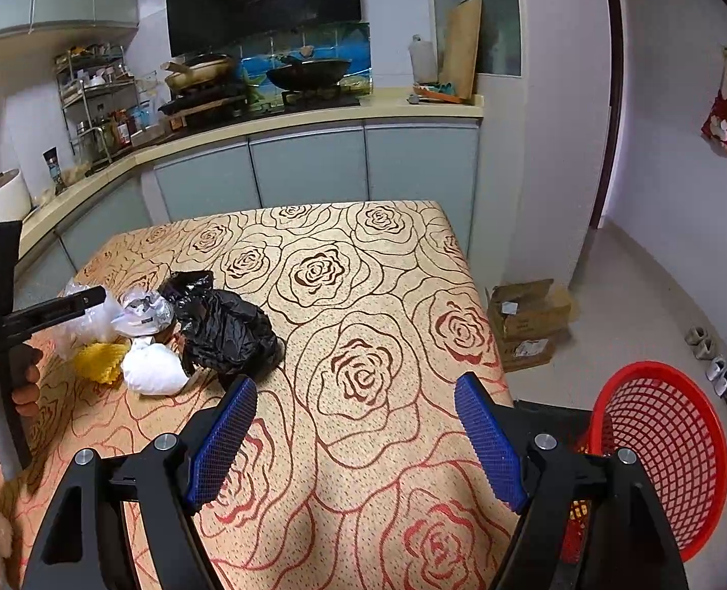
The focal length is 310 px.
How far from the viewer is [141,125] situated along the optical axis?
1001mm

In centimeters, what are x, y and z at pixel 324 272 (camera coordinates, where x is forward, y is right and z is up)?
(33.9, -4.3, 2.5)

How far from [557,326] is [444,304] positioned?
81.3 cm

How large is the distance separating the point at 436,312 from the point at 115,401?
0.314 meters

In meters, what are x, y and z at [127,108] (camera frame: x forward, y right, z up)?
(0.975, -1.120, 0.903)

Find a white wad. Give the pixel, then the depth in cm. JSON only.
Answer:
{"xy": [155, 367], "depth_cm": 20.7}

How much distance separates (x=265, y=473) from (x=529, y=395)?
988 mm

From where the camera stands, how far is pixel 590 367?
95.0 cm

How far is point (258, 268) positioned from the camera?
13.92 inches

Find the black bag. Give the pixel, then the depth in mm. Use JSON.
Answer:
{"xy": [226, 331], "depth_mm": 210}

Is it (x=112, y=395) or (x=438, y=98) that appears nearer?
(x=112, y=395)

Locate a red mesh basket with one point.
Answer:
(665, 449)

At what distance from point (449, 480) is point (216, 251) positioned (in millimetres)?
387

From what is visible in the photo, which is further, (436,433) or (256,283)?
(256,283)

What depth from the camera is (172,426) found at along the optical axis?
0.644ft

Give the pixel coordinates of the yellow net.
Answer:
(99, 362)

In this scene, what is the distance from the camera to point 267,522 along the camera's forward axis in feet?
0.480

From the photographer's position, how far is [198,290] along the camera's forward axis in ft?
0.910

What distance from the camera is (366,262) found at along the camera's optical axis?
0.349m

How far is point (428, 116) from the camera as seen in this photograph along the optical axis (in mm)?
852

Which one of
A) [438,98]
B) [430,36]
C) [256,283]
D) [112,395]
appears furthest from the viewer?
[430,36]
